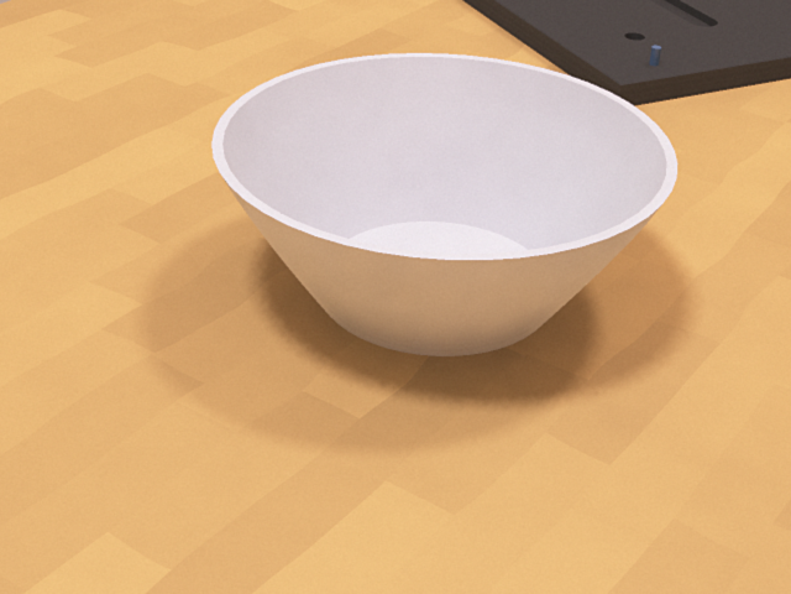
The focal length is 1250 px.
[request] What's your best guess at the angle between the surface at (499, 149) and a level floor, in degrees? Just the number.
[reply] 59
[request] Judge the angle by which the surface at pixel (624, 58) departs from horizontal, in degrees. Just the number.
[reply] 0
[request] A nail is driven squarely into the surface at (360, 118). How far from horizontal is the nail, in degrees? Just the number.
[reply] 31
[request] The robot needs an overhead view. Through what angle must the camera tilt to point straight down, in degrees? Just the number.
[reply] 57
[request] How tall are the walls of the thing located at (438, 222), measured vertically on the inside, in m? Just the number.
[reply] 0.053
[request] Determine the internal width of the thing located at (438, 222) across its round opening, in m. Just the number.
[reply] 0.143
